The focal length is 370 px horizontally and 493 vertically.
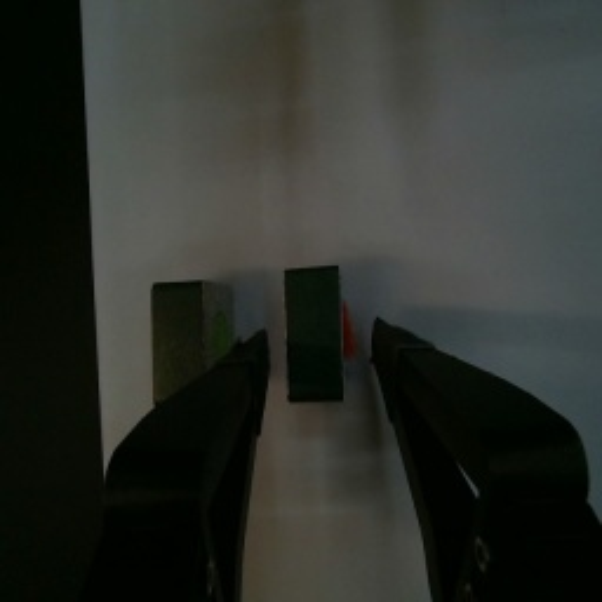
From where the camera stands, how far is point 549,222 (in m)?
0.156

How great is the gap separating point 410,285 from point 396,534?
8.3 cm

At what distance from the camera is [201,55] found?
178 mm

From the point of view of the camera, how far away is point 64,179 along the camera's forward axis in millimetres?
186

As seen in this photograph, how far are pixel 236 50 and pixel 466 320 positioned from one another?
14.2 cm

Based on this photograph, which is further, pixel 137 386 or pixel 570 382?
pixel 137 386

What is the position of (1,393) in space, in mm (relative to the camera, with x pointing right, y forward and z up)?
(-157, 189, -36)

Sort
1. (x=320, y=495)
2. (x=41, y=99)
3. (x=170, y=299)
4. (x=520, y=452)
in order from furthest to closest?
(x=41, y=99) > (x=320, y=495) > (x=170, y=299) > (x=520, y=452)

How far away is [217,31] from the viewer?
0.177 metres

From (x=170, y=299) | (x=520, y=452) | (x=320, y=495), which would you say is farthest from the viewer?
(x=320, y=495)

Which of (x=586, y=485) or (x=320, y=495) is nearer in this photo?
(x=586, y=485)

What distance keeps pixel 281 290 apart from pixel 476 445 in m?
0.109

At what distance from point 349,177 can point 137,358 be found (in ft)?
0.395

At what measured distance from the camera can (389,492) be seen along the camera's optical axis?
0.533 feet

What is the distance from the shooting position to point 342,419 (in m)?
0.166

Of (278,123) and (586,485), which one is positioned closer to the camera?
(586,485)

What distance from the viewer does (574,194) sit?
154 millimetres

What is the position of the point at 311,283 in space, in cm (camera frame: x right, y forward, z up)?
(0.3, 13.7, 0.5)

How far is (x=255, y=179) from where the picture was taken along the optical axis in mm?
173

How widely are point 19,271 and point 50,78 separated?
0.076 meters

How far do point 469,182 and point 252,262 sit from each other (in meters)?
0.100

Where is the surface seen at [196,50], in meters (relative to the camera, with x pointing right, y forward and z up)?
(-0.052, 0.178, 0.092)

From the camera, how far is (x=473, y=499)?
10.5 cm
